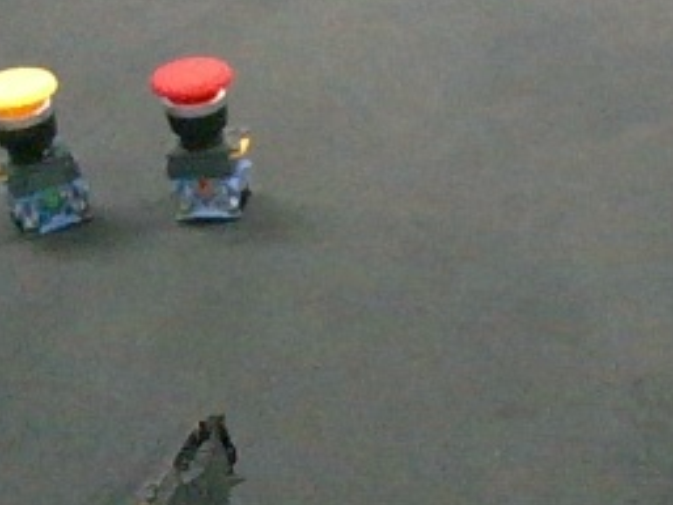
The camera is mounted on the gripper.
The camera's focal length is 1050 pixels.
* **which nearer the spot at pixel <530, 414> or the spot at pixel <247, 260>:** the spot at pixel <530, 414>
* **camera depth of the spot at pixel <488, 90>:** 68 centimeters
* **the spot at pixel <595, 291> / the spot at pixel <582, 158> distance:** 14 centimeters
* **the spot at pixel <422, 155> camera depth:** 61 centimeters
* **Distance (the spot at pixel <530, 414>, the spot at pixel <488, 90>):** 32 centimeters
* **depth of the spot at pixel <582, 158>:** 59 centimeters
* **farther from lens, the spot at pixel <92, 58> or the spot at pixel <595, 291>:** the spot at pixel <92, 58>
